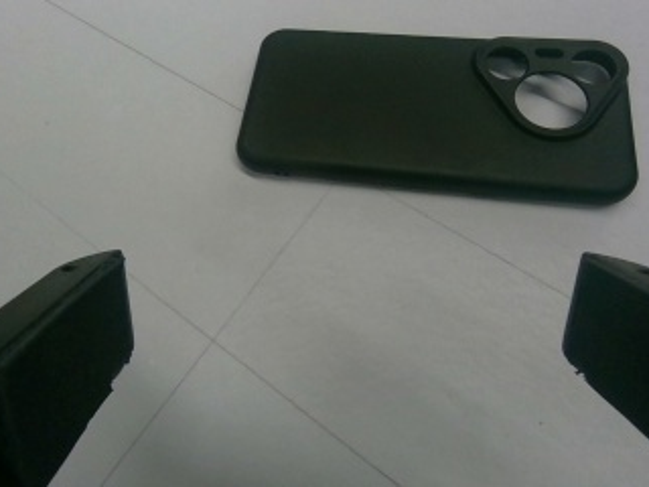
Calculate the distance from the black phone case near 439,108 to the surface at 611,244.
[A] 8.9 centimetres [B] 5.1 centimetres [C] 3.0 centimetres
A

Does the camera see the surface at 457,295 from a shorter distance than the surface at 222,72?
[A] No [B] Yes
B

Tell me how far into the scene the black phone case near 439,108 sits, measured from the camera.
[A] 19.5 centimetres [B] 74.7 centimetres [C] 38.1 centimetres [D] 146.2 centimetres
A

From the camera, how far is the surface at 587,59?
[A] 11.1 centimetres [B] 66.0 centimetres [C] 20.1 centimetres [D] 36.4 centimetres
C

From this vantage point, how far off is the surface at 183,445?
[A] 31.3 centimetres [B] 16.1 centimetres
B

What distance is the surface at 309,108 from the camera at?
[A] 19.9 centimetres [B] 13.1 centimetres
A

